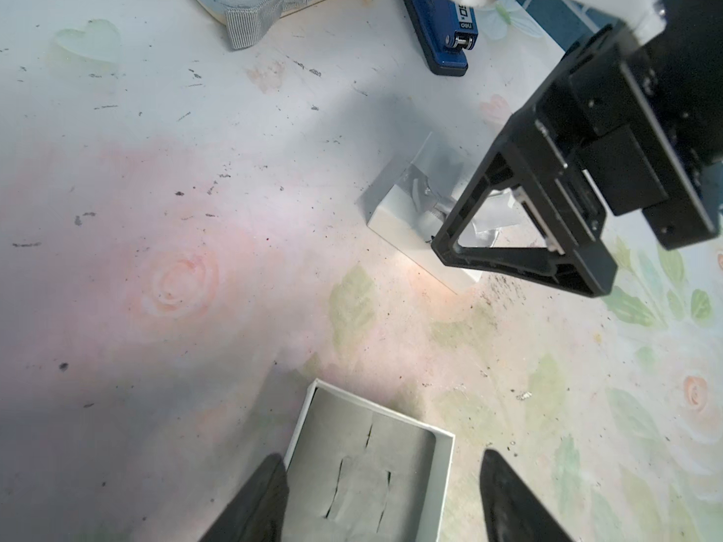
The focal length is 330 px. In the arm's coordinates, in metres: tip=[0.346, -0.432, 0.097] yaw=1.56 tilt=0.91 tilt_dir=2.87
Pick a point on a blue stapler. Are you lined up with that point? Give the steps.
Blue stapler: pixel (443, 22)
Going straight down, the gripper lands at: (334, 440)
Offset right in the picture: about 0.068 m
Offset up in the picture: about 0.283 m
Picture right, in the arm's axes = (cos(yaw), sin(yaw)) = (cos(1.56), sin(1.56)) = (0.011, 1.000)
Picture up, in the arm's axes = (-sin(yaw), cos(yaw)) = (-1.000, 0.011)
Move = offset right * picture right + offset up * picture up = 0.068 * (0.011, 1.000) + 0.283 * (-1.000, 0.011) = (-0.282, 0.071) m
New position = tip + move = (0.346, -0.432) + (-0.282, 0.071) = (0.064, -0.361) m
Distance to move = sqrt((-0.282)^2 + 0.071^2) = 0.291 m
Lined up (within 0.02 m)? 0.291 >= 0.02, so no
